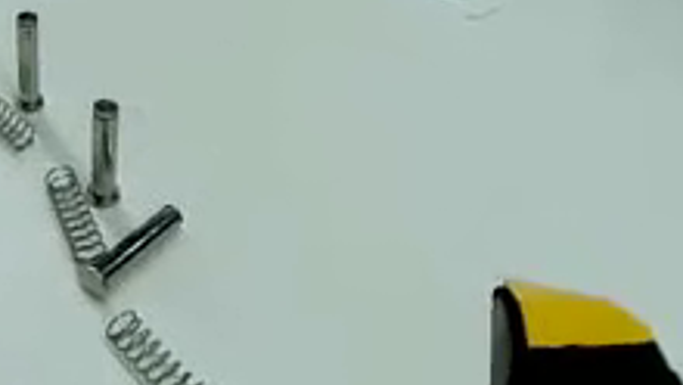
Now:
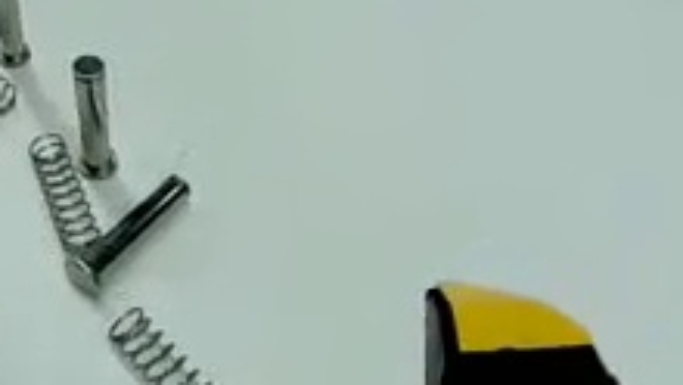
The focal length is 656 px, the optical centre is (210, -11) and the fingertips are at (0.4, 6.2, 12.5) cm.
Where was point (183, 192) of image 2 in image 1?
[176, 220]
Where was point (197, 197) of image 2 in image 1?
[188, 225]
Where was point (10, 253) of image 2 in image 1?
[25, 268]
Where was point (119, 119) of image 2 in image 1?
[124, 156]
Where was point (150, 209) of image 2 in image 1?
[147, 233]
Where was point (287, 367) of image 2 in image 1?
[273, 369]
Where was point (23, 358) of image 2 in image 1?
[30, 356]
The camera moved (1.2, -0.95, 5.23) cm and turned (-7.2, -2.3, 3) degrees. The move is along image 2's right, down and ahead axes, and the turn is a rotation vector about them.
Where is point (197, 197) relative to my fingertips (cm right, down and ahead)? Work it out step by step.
Match in image 1: (188, 225)
Lens distortion: too large to triangulate
Estimated depth ≈ 25.4 cm
Right of the camera ≈ -0.5 cm
Down from the camera ≈ 8.3 cm
Offset = (right, down, depth) − fingertips = (-0.5, 8.3, 25.4) − (0.4, 6.2, 12.5) = (-0.9, 2.1, 12.9) cm
Would the fingertips close on that exact spot? no
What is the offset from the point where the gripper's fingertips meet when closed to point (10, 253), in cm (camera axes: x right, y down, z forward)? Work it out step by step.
Match in image 1: (25, 268)
Lens distortion: large, but it has little effect on this depth
With the camera's turn undone = (25, 268) rotated by (7.2, 2.3, -3) degrees = (73, 181)
Parallax in y = 181 − 253 = -72 px
Pixels from centre = 181 − (-11) = 192 px
Depth = (focal length × move down − pixels from centre × move ahead) / parallax = (656 × (-0.95) − 192 × 5.23) / (-72) = (-623.2 − 1004.16) / (-72) = -1627.36 / (-72) = 22.6 cm
Right of the camera ≈ -7.5 cm
Down from the camera ≈ 9.9 cm
Offset = (right, down, depth) − fingertips = (-7.5, 9.9, 22.6) − (0.4, 6.2, 12.5) = (-7.9, 3.7, 10.1) cm
Would the fingertips close on that exact spot? no
